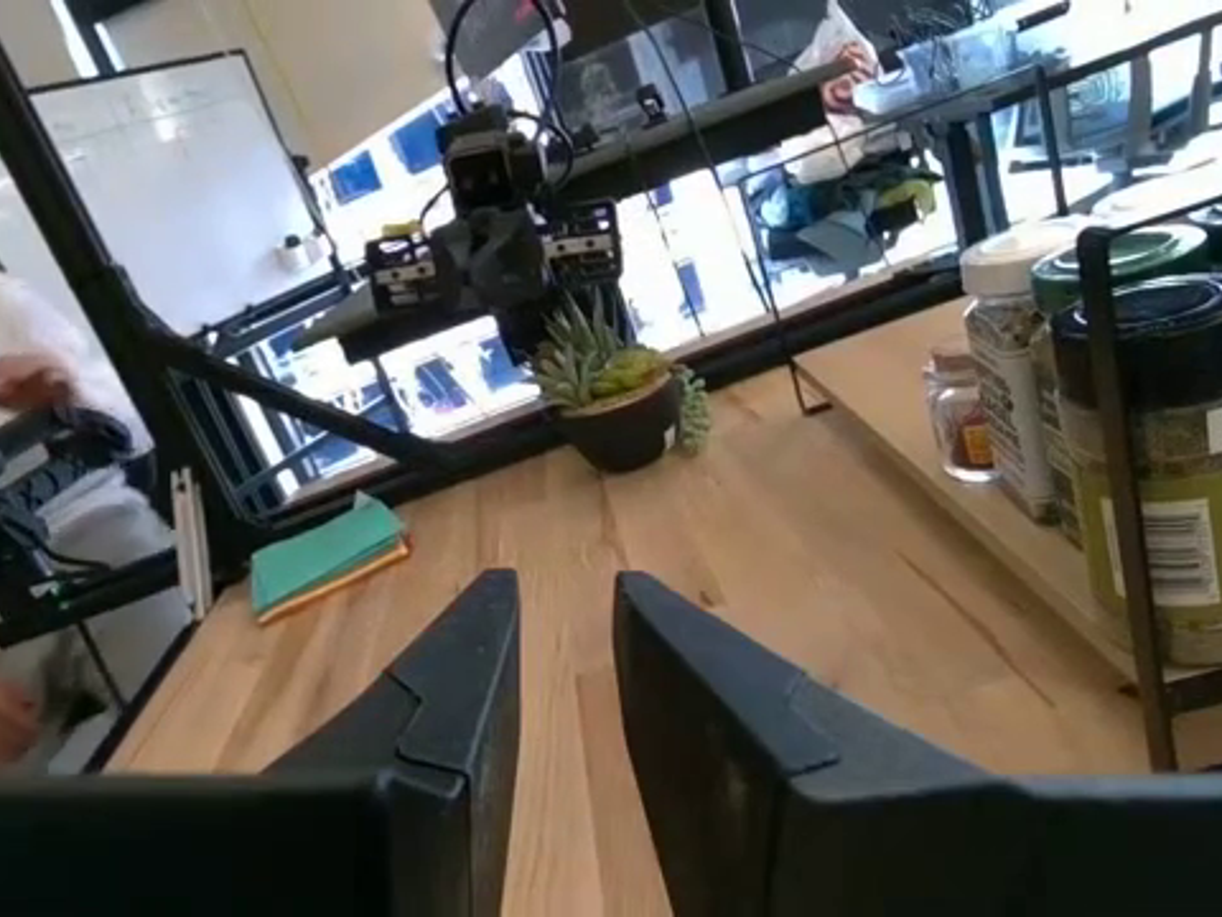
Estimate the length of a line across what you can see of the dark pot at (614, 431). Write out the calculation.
Actual size ~ 8.0 cm
Edges: (579, 448), (677, 412)
Size in the image = sqrt((677 - 579)**2 + (448 - 412)**2) = 104 px
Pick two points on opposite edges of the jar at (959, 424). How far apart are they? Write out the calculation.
Actual size ~ 6.4 cm
Edges: (942, 342), (971, 482)
Size in the image = sqrt((971 - 942)**2 + (482 - 342)**2) = 143 px
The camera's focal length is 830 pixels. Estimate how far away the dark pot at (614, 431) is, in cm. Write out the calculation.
Distance = focal length * actual size / size in the image = 830 * 8.0 / 104 = 63.8 cm
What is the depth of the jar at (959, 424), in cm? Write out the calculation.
Distance = focal length * actual size / size in the image = 830 * 6.4 / 143 = 37.1 cm
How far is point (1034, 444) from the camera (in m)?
0.308
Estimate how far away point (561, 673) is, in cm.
43.5
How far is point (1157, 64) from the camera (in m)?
2.654
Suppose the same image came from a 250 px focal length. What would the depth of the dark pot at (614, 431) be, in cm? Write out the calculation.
Distance = focal length * actual size / size in the image = 250 * 8.0 / 104 = 19.2 cm
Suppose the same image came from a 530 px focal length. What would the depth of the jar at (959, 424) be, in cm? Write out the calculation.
Distance = focal length * actual size / size in the image = 530 * 6.4 / 143 = 23.7 cm
